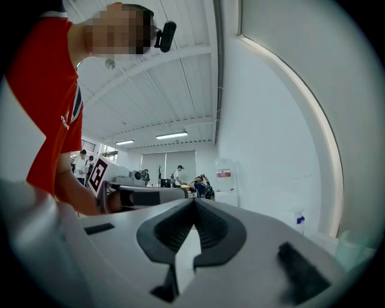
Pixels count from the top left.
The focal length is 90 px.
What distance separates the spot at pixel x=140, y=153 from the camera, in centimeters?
about 482.4 centimeters
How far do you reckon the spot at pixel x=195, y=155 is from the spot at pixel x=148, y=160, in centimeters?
about 257.5 centimeters
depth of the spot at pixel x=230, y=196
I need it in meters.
about 1.057 meters
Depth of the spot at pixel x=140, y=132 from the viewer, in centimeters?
about 324.7 centimeters
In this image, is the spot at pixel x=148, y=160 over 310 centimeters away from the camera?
yes
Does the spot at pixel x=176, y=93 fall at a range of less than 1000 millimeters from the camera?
no
